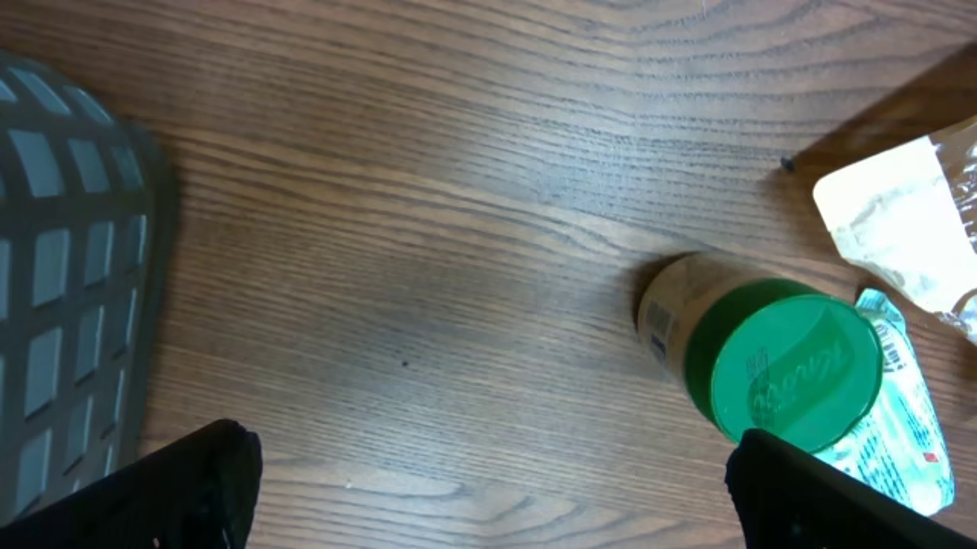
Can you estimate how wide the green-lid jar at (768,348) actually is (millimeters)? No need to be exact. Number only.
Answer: 62
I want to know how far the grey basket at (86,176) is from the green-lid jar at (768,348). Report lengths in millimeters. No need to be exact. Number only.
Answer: 239
